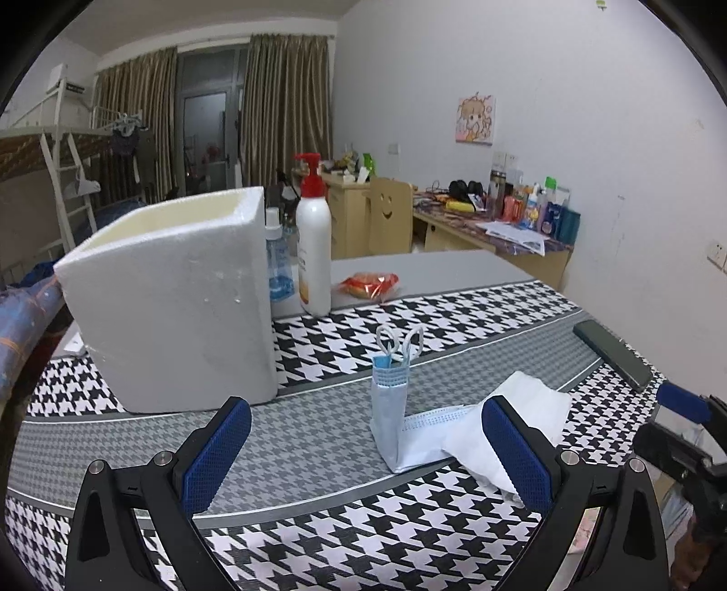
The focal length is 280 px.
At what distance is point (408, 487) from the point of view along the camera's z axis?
0.174 m

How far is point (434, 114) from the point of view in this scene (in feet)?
4.811

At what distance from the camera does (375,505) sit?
0.529 feet

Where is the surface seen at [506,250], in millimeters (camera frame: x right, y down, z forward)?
(390, -184, 689)

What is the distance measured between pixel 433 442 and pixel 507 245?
0.703 meters

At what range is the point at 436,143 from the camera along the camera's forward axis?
1541 mm

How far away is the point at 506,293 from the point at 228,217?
0.449 meters

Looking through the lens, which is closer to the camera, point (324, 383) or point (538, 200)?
point (324, 383)

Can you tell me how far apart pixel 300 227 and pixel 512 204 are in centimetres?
107.4

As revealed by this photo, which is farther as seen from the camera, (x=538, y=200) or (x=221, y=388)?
(x=538, y=200)

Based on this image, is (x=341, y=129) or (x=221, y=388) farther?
(x=341, y=129)

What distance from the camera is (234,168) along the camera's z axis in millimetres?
3004

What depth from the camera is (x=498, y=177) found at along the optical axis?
3.341ft

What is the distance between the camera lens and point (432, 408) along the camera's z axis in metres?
0.239

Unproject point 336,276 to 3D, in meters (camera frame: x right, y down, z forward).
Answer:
(-0.047, -0.065, 0.452)

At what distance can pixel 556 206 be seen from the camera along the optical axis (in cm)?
90.6

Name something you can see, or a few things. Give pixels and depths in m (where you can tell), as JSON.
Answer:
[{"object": "houndstooth cloth", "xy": [454, 313], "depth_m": 0.382}, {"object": "smaller clear bottle", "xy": [276, 259]}, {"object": "bench", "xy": [454, 267], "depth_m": 0.528}]

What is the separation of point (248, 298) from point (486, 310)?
340 millimetres
